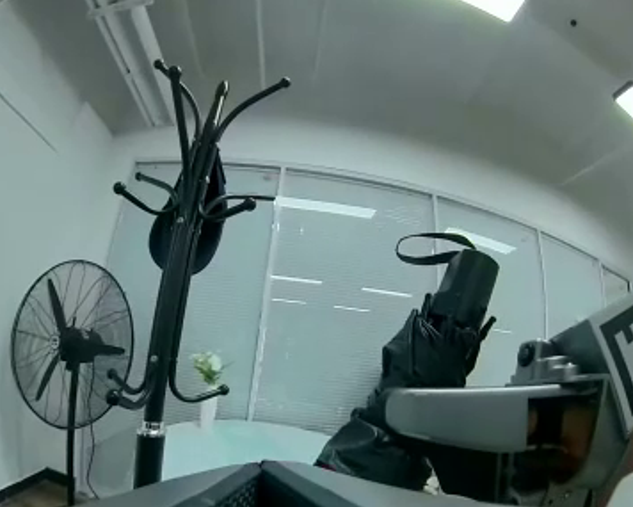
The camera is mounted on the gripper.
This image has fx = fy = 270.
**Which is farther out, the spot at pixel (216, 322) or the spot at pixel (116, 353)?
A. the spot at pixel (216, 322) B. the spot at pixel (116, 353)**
A

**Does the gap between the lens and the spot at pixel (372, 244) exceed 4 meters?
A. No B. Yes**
A

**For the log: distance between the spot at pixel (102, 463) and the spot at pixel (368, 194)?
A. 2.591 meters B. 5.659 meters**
A

